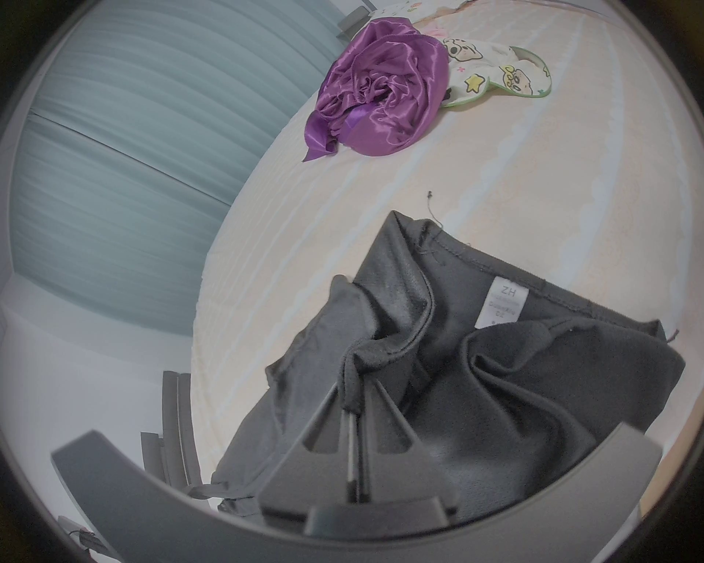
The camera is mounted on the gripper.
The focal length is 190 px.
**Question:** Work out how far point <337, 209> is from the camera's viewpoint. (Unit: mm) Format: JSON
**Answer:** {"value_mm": 216}

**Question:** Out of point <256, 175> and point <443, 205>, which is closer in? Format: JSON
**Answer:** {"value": "point <443, 205>"}

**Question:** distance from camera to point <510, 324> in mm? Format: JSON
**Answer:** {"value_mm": 78}

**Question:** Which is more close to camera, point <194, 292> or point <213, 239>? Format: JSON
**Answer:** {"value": "point <213, 239>"}

